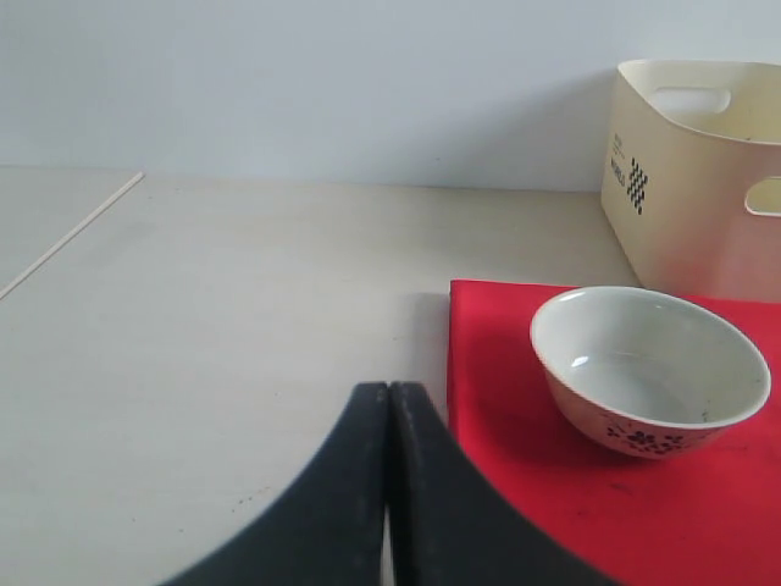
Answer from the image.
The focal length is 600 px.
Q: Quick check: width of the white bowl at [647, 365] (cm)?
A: 8.7
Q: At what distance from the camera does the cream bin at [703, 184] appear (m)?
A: 0.334
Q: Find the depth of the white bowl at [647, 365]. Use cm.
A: 30.3
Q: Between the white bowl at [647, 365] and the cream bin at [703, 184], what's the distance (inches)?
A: 4.3
